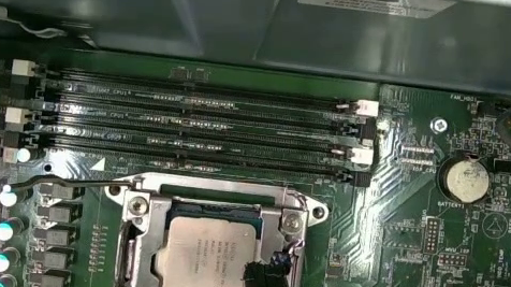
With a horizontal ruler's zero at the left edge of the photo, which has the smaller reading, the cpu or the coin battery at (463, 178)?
the cpu
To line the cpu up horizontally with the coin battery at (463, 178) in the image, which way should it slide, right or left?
right
